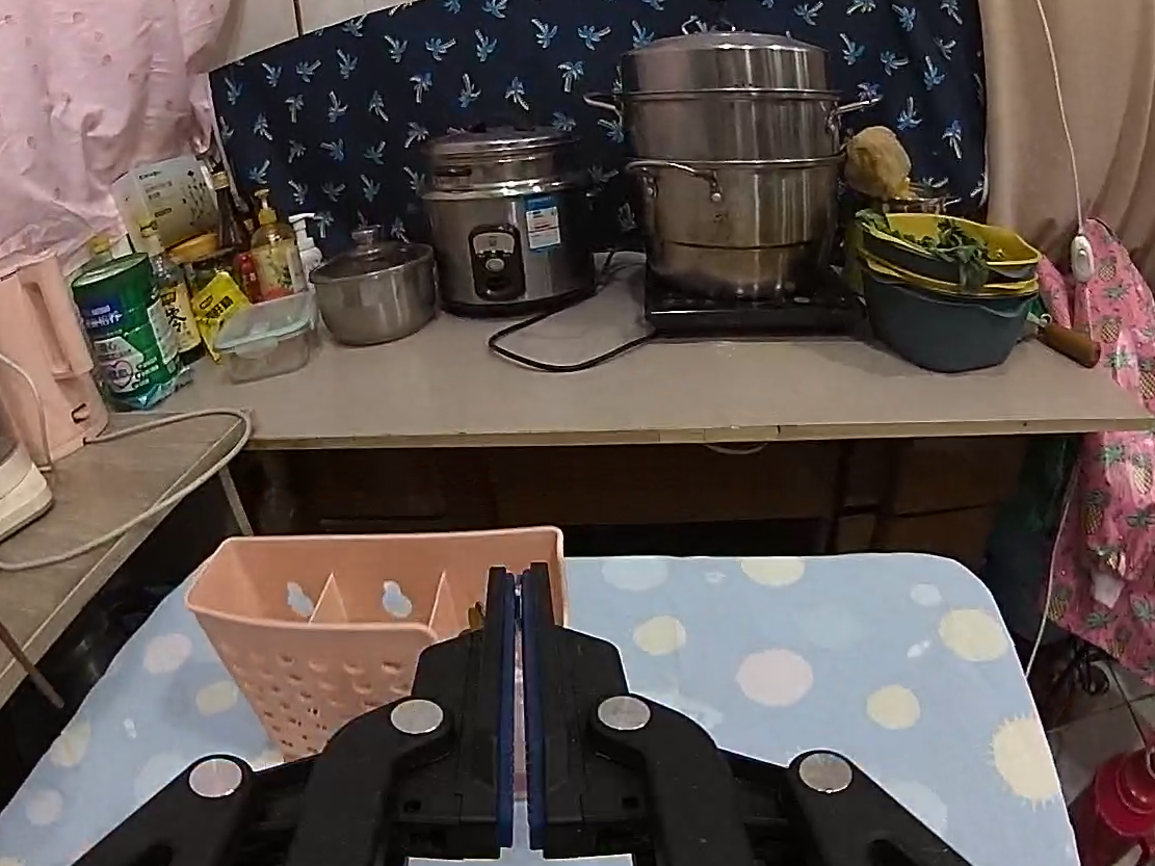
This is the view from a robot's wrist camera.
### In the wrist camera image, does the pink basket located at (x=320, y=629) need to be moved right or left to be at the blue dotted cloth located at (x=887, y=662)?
right

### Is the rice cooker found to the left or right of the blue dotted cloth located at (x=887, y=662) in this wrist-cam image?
left

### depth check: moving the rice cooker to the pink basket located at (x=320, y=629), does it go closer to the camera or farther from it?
closer

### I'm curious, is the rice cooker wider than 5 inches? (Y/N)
Y

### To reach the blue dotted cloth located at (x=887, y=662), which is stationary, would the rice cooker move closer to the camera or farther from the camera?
closer

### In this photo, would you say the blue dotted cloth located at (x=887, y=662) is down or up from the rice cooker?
down

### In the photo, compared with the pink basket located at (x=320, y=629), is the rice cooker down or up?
up

